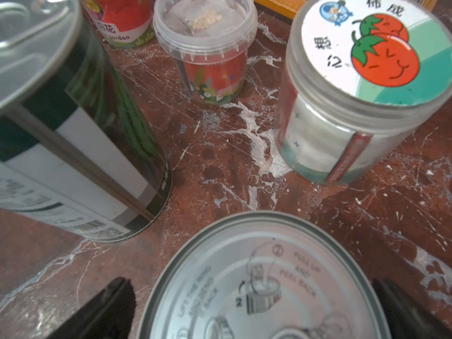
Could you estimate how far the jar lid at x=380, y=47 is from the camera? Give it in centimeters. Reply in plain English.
12.3 centimetres, roughly.
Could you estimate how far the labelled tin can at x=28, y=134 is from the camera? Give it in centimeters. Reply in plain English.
7.3 centimetres, roughly.
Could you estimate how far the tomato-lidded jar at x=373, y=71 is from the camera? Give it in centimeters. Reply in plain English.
11.6 centimetres, roughly.
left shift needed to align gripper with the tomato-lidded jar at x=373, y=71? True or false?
false
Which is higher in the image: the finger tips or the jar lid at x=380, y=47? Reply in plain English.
In the image, the jar lid at x=380, y=47 appears higher than the finger tips.
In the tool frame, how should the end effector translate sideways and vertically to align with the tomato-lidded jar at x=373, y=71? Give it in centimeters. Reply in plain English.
Move 5.6 centimetres right and 6.5 centimetres up.
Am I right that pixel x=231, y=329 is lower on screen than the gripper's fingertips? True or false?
True.
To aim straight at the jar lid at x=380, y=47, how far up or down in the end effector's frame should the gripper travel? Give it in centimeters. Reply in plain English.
Looks like 7.3 centimetres up.
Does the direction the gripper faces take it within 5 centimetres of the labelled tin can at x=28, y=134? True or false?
false
